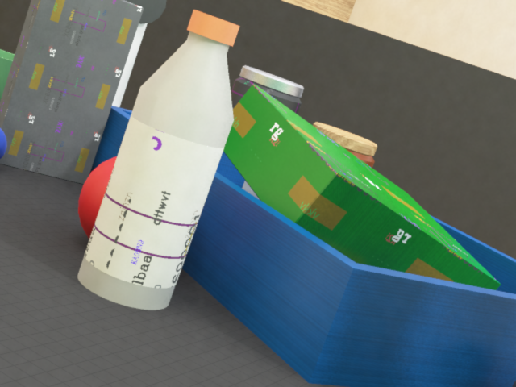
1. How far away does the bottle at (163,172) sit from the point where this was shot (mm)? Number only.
527
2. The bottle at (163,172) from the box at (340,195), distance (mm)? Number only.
151
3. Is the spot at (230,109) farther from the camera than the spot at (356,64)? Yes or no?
No.
